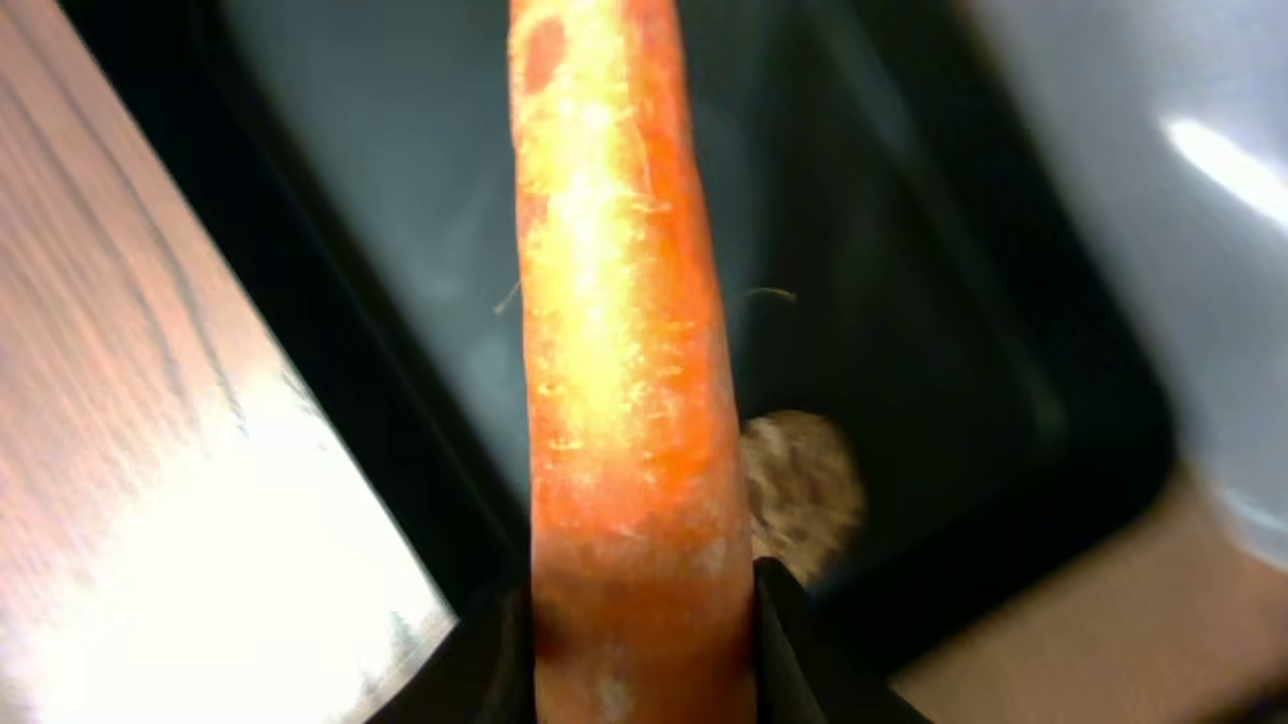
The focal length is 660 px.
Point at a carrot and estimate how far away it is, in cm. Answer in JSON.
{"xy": [640, 550], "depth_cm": 7.6}
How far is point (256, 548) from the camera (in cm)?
20.1
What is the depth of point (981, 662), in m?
0.214
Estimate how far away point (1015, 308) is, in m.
0.205
